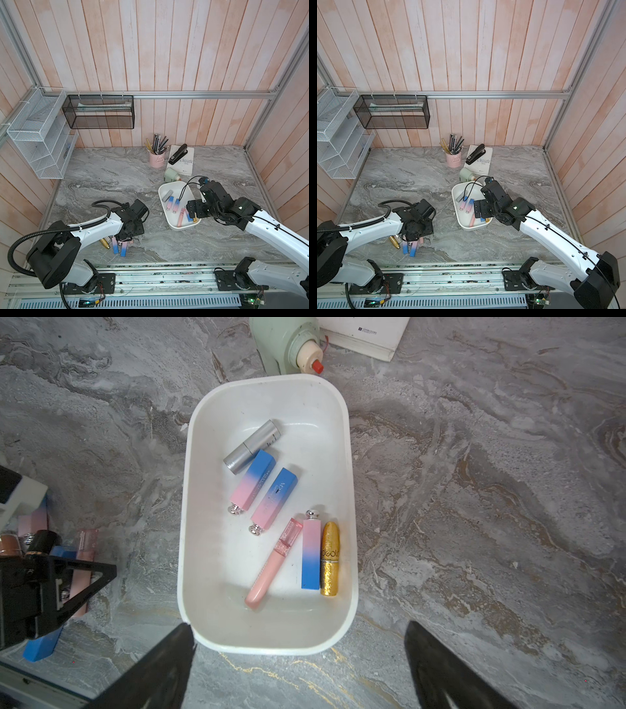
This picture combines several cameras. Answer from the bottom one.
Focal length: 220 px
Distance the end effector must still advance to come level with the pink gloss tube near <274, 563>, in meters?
0.135 m
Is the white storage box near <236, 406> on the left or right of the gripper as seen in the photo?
left
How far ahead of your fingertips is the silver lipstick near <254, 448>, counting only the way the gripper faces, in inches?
8.2 in
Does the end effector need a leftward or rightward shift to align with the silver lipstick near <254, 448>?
left
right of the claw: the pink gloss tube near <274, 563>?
no
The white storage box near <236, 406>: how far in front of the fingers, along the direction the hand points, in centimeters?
21.6 cm
